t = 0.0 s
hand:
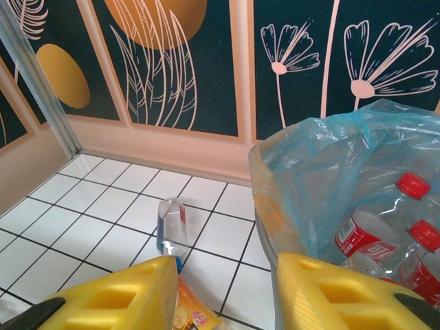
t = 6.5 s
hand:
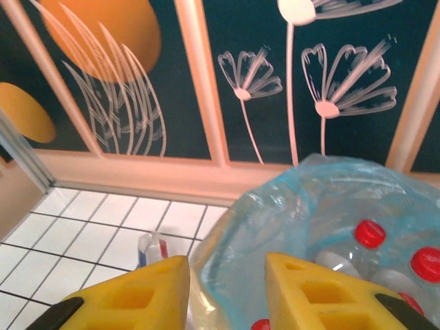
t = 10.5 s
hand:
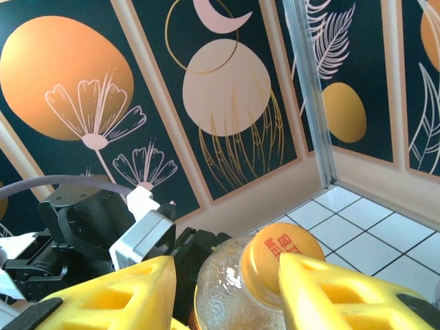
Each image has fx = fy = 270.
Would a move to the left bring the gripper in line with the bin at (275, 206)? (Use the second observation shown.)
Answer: No
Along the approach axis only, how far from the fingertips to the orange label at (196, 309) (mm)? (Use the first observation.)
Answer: 192 mm
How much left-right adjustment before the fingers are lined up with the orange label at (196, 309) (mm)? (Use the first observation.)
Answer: 37 mm left
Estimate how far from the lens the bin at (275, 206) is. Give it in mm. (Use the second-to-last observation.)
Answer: 284 mm
